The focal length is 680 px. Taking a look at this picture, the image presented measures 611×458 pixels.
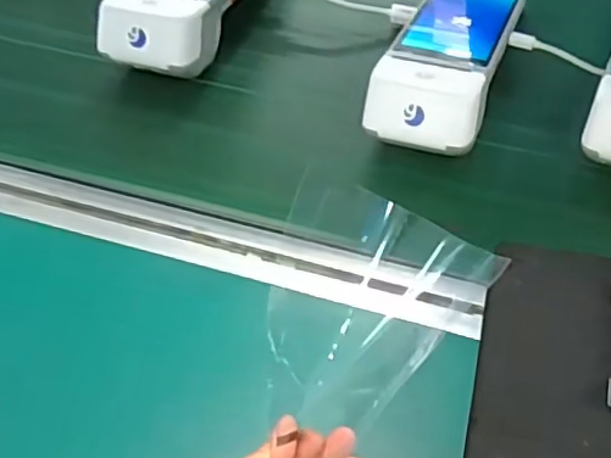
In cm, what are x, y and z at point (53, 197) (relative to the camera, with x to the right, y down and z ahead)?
(-17.2, -2.1, 53.3)

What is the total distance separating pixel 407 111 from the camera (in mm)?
479

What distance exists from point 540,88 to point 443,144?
0.126m

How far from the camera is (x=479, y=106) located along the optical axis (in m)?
0.482

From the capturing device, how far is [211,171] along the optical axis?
0.581m

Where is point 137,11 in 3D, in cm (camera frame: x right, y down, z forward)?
(-12.4, -16.8, 57.5)

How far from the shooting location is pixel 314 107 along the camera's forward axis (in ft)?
2.028

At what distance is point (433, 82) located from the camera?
18.94 inches

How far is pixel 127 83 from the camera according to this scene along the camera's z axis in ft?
1.986

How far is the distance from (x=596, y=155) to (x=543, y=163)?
0.041 meters

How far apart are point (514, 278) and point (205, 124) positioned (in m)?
0.337

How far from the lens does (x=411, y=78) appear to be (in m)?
0.485

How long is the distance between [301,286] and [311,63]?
0.793 feet

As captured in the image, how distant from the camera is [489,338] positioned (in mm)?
325

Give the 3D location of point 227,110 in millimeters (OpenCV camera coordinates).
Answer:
(-60, -100, 604)

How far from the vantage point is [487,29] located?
1.781 feet
